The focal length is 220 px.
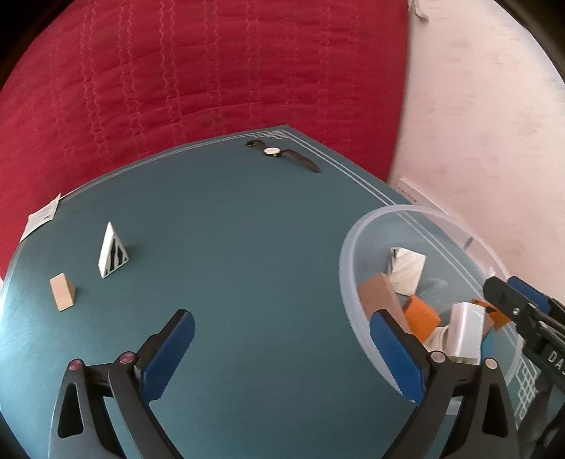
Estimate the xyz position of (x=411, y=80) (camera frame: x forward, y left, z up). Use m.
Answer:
(0.543, -0.483, 0.641)

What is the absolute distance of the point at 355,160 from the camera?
27.72 inches

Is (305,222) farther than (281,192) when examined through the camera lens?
No

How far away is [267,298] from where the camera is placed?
0.182 meters

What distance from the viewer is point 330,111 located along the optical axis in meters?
0.545

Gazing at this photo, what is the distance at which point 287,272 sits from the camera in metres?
0.202

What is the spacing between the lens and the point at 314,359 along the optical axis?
0.146m

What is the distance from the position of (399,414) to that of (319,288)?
13.0 cm

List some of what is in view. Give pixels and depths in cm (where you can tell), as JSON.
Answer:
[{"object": "wooden block", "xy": [63, 291]}, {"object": "wristwatch", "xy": [272, 151], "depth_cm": 37.7}, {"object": "striped wedge", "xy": [112, 252], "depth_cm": 18.1}]

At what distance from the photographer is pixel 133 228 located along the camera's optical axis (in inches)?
9.43

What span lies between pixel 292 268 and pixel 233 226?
0.087 meters

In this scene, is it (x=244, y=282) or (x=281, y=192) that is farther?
(x=281, y=192)

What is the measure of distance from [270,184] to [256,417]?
280 millimetres

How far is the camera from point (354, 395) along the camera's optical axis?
0.125 meters

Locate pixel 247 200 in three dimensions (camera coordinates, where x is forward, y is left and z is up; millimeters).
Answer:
(279, 49, 63)

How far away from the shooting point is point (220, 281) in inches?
7.59

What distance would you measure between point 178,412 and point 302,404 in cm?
8.9

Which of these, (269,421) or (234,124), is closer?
(269,421)
